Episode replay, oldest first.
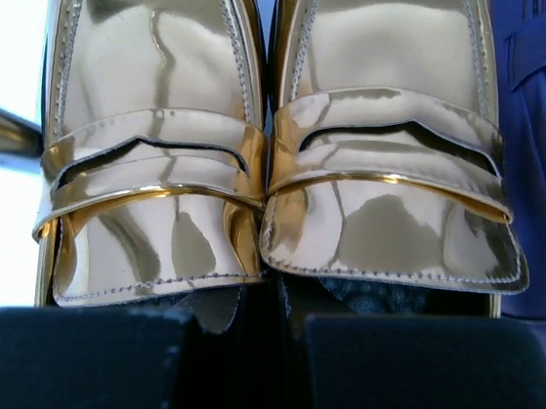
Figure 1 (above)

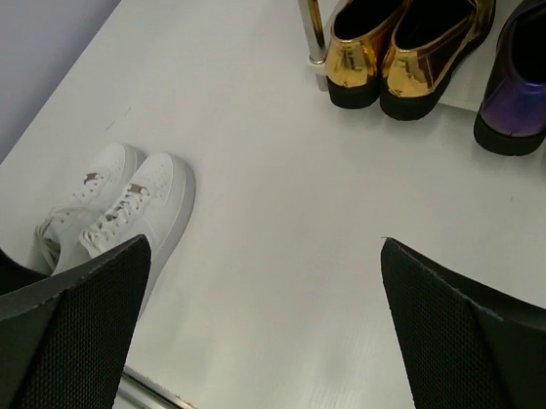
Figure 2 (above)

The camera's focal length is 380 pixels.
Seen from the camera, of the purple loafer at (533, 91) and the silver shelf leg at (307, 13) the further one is the silver shelf leg.
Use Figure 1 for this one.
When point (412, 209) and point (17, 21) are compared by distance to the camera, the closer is point (412, 209).
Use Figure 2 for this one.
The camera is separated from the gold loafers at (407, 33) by 0.427 m.
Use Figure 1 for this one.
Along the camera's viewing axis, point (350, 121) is 0.117 m out.
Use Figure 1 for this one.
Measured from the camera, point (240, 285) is 0.097 m away.
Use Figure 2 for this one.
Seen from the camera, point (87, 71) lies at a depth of 0.786 m.
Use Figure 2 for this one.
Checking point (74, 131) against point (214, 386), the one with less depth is point (214, 386).
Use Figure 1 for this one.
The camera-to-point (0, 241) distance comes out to 0.268 m.
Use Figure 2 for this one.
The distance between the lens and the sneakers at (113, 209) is 0.511 m.
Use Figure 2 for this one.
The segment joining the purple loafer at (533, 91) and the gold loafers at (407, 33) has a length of 0.148 m.
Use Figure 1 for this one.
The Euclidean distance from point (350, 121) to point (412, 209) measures 0.033 m.
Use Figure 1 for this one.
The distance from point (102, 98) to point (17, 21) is 0.223 m.
